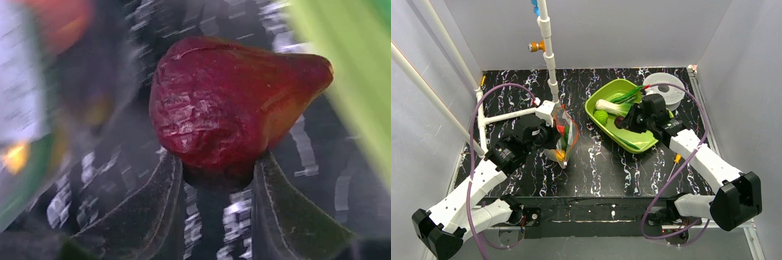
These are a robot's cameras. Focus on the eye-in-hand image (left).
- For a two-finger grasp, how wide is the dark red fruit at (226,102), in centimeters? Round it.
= 5
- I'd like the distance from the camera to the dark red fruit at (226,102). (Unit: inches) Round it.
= 5
